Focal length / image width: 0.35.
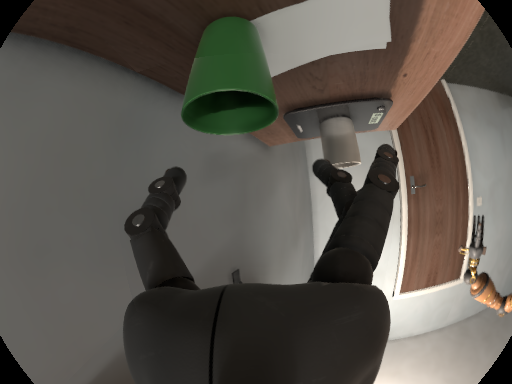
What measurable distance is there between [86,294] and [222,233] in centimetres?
23.3

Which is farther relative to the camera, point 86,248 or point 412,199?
point 412,199

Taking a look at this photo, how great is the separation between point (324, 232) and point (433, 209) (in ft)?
3.446

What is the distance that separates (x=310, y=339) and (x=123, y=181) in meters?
0.195

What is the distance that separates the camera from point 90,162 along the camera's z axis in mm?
111

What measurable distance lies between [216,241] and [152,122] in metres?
0.205

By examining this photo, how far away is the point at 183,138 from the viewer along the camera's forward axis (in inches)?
9.11

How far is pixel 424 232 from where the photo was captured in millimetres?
991

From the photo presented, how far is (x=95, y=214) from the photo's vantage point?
11.4cm

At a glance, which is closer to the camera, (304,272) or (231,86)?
(231,86)

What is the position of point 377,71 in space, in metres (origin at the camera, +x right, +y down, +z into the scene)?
(0.175, -0.173, 0.170)

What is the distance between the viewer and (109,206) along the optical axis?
0.129 meters

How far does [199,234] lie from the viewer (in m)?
0.246

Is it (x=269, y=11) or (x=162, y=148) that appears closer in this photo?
(x=269, y=11)

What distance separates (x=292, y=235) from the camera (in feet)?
2.469

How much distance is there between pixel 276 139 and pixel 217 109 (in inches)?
14.31

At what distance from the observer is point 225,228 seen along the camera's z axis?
0.308 metres

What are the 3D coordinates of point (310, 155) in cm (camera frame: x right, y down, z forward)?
(47.6, -31.8, 147.1)

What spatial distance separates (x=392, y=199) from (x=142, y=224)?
0.122m

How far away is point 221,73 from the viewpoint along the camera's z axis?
0.090 meters

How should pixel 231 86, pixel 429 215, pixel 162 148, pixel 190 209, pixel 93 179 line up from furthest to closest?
1. pixel 429 215
2. pixel 190 209
3. pixel 162 148
4. pixel 93 179
5. pixel 231 86

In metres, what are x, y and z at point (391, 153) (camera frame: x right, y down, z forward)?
(0.087, -0.025, 0.088)

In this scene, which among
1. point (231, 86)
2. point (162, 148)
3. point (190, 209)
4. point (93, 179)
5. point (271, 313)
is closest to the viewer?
point (271, 313)
